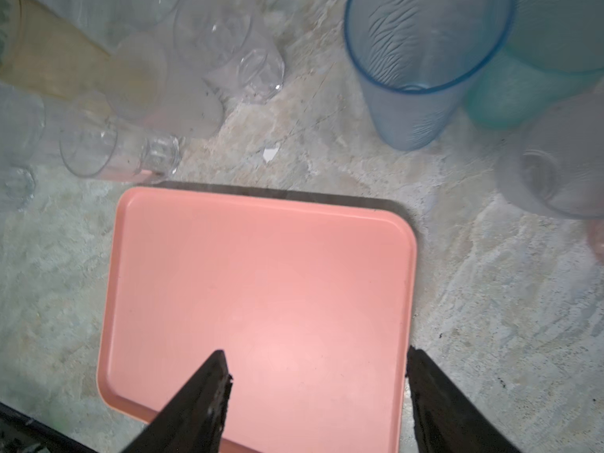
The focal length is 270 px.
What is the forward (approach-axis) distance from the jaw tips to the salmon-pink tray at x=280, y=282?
17.0 centimetres forward.

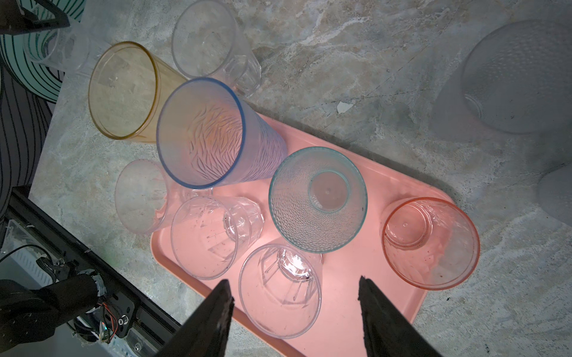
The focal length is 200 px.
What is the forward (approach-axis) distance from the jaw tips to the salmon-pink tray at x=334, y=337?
8.7 centimetres forward.

